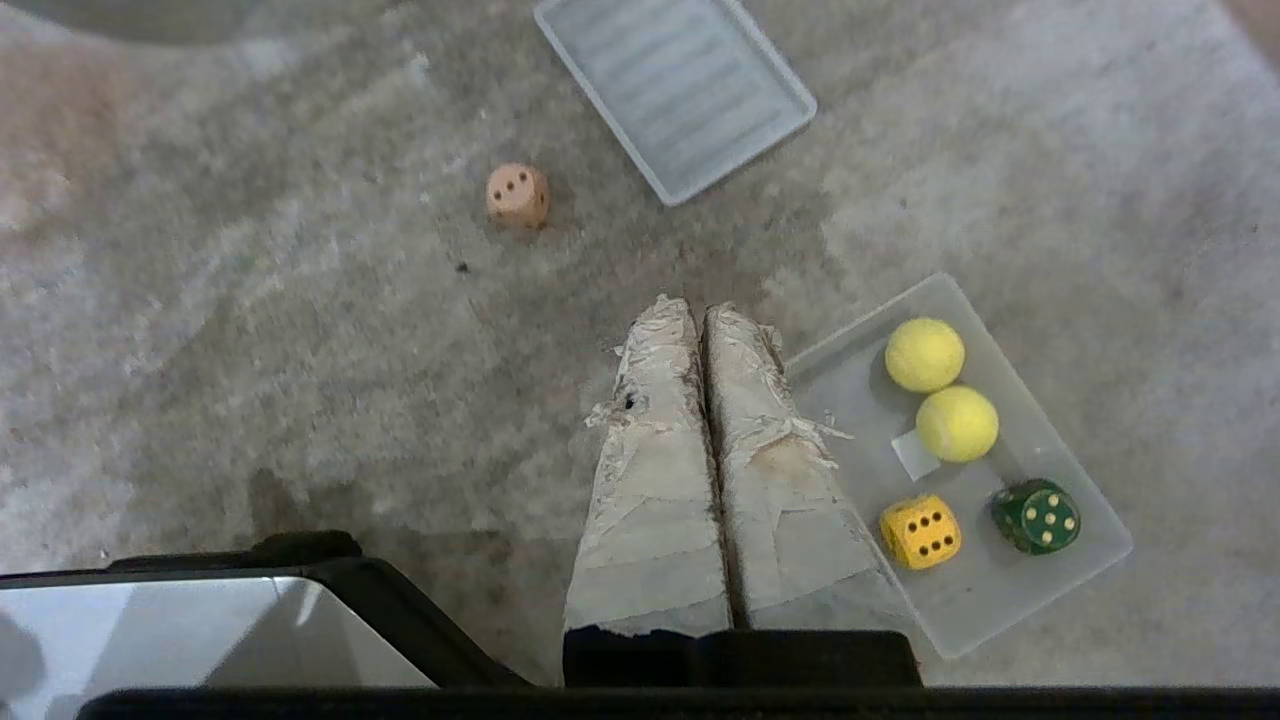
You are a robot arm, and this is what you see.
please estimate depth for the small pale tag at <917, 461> about 59.2 cm
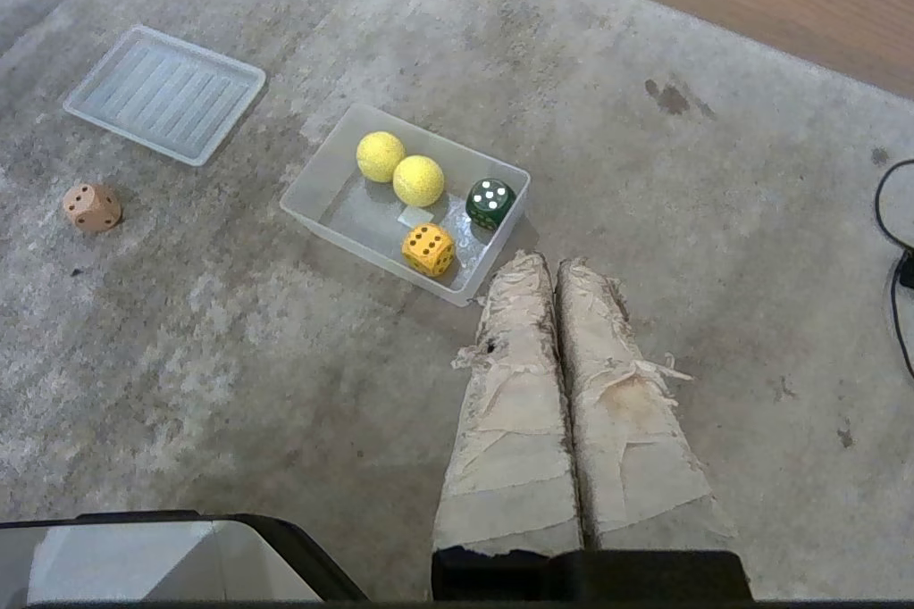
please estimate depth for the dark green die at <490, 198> about 71.7 cm
